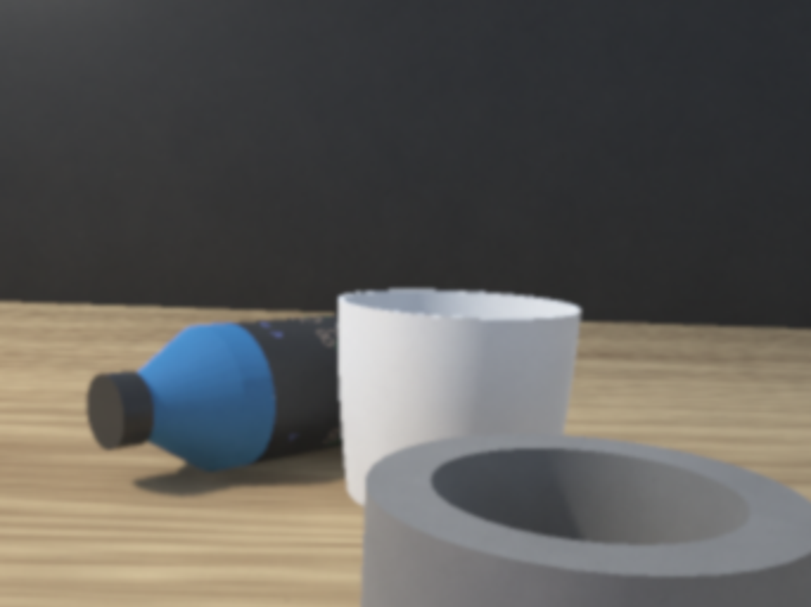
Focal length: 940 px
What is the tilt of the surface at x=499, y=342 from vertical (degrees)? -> 2°
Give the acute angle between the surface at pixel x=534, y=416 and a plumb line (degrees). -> 5°
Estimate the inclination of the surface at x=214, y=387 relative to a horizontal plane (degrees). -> 70°
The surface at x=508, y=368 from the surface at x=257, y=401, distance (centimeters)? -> 11 cm
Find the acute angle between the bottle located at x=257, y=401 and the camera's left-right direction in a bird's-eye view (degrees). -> 45°
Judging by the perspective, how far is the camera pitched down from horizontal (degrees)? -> 6°
